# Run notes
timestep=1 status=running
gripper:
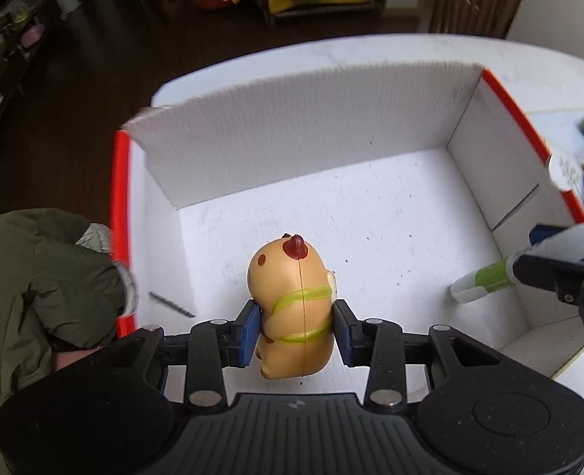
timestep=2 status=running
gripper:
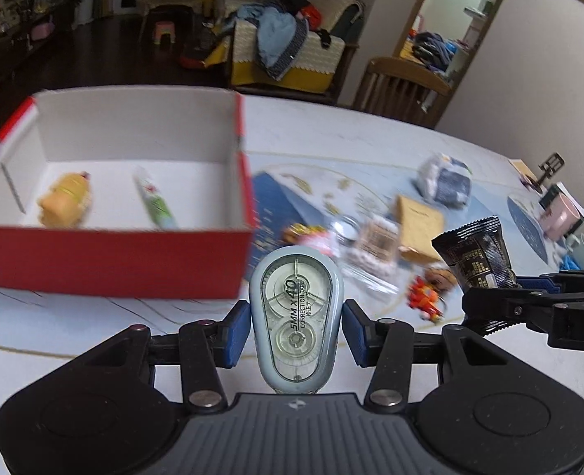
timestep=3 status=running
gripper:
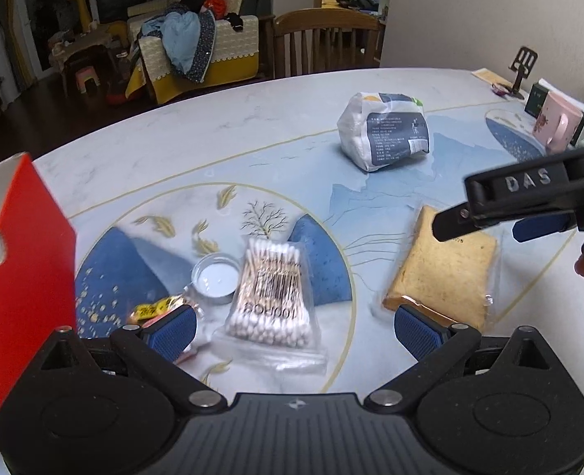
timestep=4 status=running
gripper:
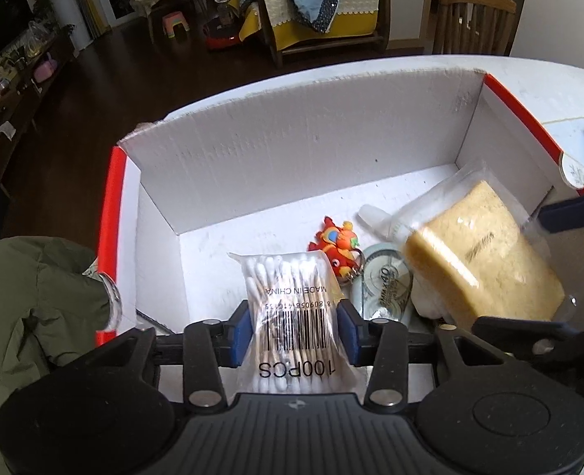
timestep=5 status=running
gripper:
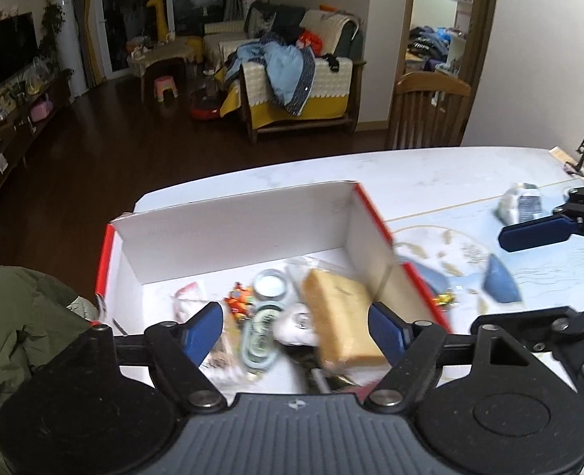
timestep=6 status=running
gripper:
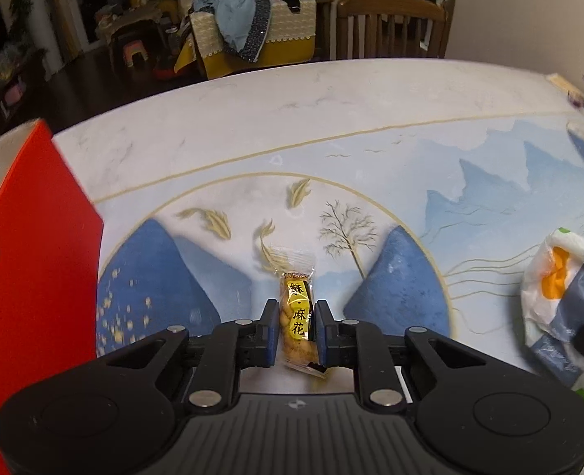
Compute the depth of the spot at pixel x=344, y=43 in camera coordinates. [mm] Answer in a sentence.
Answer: I'd say 807 millimeters.
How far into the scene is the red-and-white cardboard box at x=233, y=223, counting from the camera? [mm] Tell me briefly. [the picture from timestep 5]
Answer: 338 millimeters.
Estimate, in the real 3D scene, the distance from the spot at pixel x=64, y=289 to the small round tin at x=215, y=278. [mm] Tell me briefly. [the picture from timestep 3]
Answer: roughly 136 millimeters
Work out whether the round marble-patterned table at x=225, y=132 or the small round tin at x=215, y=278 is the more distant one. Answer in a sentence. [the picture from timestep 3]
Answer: The round marble-patterned table is more distant.
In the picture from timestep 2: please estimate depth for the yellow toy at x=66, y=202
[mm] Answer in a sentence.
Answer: It's 256 millimeters away.
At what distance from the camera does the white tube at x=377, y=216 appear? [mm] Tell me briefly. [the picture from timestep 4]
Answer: Around 249 millimeters.
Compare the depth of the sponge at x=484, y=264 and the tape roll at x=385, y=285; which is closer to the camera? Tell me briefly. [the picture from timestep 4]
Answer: The sponge.
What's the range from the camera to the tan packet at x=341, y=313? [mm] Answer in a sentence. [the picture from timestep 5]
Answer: That's 278 millimeters.
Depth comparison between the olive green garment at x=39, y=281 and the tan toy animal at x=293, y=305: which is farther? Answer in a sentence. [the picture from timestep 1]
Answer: The olive green garment is more distant.
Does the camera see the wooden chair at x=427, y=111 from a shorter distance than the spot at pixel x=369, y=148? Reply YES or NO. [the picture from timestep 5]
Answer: YES.
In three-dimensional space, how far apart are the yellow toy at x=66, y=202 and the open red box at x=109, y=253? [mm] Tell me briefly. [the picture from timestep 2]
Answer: 123 millimeters
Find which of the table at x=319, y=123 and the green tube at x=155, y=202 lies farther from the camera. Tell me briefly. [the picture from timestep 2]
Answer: the table
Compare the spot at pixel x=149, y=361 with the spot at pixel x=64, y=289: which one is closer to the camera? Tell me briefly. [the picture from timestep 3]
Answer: Closer: the spot at pixel x=149, y=361
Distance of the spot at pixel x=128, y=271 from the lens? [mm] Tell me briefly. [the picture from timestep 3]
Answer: Maybe 243 millimeters.
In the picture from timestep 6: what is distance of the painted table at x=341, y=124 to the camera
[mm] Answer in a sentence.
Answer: Its depth is about 297 millimeters.
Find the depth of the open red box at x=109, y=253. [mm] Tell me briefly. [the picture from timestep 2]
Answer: Roughly 200 millimeters.
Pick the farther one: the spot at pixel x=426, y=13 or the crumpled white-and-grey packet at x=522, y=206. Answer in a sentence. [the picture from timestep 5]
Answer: The spot at pixel x=426, y=13 is further.
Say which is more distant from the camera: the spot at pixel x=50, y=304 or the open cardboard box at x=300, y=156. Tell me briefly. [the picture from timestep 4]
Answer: Looks like the spot at pixel x=50, y=304.
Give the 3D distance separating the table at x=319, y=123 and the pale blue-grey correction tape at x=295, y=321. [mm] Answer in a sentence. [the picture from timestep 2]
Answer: I'd say 477 millimeters.
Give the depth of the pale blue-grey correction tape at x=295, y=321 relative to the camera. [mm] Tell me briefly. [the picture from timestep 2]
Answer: 149 millimeters from the camera.
